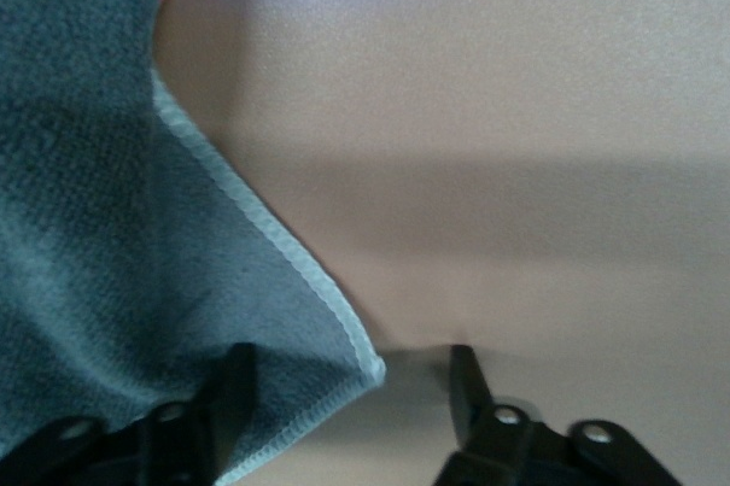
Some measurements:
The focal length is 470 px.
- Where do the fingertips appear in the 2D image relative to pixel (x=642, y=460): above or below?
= above
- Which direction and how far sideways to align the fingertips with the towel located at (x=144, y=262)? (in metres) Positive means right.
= -0.052
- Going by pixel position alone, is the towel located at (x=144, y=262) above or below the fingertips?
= above
